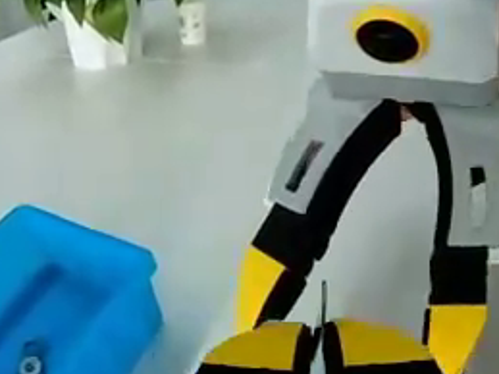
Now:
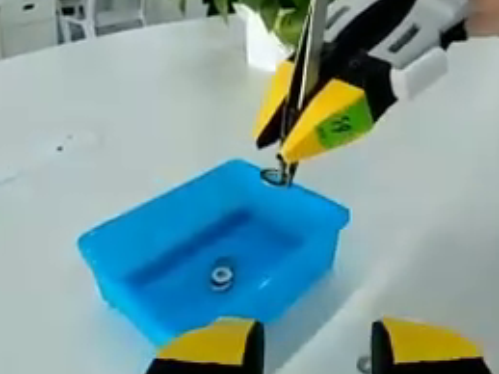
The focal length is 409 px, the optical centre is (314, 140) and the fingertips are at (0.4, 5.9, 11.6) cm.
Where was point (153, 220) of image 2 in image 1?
out of view
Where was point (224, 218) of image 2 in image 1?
[31, 281]
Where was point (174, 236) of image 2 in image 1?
out of view
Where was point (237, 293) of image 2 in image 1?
out of view
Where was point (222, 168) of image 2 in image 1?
[10, 219]
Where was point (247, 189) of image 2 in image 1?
[47, 239]
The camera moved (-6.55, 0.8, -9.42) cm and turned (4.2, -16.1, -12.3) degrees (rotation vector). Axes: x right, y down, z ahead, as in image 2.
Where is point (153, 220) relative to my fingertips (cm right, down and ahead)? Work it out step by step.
Match in image 1: out of view, so can't triangulate
Depth by eye ≈ 29.0 cm
Right of the camera ≈ -12.3 cm
Down from the camera ≈ 6.1 cm
Offset = (right, down, depth) − fingertips = (-12.3, 6.1, 29.0) − (0.4, 5.9, 11.6) = (-12.7, 0.2, 17.4) cm
Between the fingers? no
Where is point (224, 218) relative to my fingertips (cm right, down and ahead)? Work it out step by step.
Match in image 1: (31, 281)
Lens distortion: too large to triangulate
Depth by eye ≈ 35.2 cm
Right of the camera ≈ -8.0 cm
Down from the camera ≈ 7.0 cm
Offset = (right, down, depth) − fingertips = (-8.0, 7.0, 35.2) − (0.4, 5.9, 11.6) = (-8.4, 1.1, 23.6) cm
Between the fingers? no
